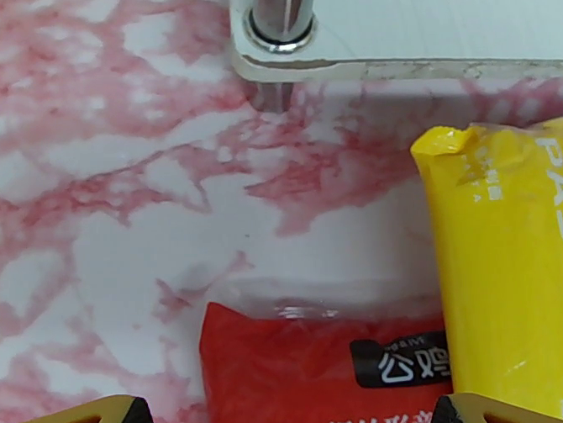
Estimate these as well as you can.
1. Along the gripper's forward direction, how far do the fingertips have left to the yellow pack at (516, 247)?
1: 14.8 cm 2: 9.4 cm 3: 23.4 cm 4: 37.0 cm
2
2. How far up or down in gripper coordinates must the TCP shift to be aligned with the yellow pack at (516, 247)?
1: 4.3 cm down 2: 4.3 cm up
1
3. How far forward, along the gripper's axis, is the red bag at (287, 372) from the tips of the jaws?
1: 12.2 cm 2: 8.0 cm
2
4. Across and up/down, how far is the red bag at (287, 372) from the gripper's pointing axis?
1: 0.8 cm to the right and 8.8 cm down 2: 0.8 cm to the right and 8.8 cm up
1
